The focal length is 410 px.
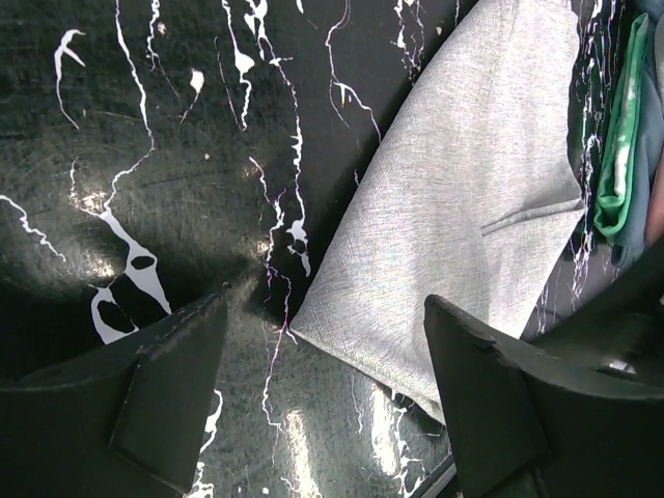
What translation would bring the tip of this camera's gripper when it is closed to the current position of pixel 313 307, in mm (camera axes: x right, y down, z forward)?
(-6, 3, 20)

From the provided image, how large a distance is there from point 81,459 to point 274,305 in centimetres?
11.3

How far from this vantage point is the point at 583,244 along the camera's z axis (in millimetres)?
455

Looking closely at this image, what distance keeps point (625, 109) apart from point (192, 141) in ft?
1.628

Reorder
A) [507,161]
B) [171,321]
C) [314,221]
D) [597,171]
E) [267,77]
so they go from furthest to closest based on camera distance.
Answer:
1. [597,171]
2. [507,161]
3. [314,221]
4. [267,77]
5. [171,321]

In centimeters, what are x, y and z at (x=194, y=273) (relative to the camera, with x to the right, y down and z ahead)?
(-5.1, 0.8, 14.9)

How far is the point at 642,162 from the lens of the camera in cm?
43.9

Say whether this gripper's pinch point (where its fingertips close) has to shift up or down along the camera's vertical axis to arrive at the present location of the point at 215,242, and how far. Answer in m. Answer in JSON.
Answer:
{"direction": "up", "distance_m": 0.023}

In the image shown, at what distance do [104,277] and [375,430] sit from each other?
17.3cm

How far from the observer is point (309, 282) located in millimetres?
187

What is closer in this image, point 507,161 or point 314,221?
point 314,221

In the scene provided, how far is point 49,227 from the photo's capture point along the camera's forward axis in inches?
4.61

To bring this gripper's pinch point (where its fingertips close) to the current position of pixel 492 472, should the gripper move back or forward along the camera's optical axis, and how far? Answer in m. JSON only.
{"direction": "back", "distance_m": 0.059}

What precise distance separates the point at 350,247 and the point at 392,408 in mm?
120

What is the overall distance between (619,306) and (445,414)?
0.131m

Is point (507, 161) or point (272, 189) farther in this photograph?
point (507, 161)

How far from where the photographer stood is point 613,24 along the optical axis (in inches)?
17.23

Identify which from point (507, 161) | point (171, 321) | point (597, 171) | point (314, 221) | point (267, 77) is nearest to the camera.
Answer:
point (171, 321)

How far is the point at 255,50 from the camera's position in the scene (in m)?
0.154

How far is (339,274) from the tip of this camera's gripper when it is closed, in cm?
2.8

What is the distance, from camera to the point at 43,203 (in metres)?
0.115

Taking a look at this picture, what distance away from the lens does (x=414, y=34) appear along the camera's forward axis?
21.6 cm

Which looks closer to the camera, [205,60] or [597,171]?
[205,60]

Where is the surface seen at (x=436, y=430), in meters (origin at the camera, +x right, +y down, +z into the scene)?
(0.072, 0.124, 0.282)

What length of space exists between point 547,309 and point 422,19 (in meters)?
0.306

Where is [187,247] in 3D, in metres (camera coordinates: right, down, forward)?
(-0.053, -0.002, 0.146)

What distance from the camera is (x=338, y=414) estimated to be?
0.695 ft
